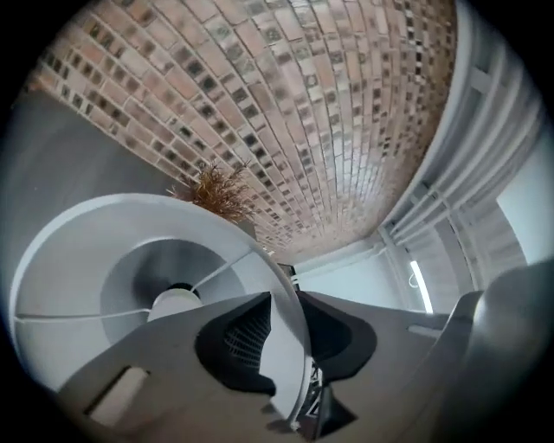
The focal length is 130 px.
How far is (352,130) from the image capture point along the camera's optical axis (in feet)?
1.702

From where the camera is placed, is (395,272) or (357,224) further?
(395,272)

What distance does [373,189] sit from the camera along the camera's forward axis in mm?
1051

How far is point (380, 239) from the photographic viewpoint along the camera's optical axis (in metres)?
2.598

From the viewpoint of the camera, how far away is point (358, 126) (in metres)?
0.502

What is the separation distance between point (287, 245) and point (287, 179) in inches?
47.49

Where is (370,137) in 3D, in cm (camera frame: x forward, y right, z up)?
(56.3, 50.2, 48.1)

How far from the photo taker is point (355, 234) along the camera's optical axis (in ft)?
7.808

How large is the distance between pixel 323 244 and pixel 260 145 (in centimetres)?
212.9

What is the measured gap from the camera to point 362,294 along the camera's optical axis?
2586 millimetres

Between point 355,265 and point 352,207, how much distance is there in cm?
224.6

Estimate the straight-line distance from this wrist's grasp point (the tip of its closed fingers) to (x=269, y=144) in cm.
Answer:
57.5

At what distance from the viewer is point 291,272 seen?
3390mm

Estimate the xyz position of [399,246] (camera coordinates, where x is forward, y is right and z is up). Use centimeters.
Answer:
(216.5, 249.2, -47.9)

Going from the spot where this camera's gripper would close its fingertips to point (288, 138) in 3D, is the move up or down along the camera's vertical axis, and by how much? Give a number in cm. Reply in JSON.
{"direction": "up", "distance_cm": 42.8}

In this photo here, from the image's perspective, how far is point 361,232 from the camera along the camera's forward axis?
7.686 ft

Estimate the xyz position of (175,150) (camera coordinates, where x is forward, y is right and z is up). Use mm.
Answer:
(406, -429, 300)

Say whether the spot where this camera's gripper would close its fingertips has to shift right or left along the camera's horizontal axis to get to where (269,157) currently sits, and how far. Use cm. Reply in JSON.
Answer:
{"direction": "left", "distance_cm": 6.0}

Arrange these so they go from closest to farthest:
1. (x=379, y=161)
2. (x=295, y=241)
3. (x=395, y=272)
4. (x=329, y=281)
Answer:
(x=379, y=161) → (x=295, y=241) → (x=395, y=272) → (x=329, y=281)

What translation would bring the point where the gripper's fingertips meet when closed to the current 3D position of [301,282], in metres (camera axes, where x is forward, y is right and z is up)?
(3.157, 0.549, -1.516)

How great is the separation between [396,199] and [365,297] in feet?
7.850

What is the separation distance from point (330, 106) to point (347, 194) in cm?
75.2

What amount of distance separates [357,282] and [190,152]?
361.6 cm

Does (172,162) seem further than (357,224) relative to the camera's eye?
No

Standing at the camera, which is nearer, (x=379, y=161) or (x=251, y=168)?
(x=251, y=168)

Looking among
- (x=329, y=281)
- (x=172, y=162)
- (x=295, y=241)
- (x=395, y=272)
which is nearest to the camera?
(x=172, y=162)

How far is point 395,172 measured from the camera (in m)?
0.893
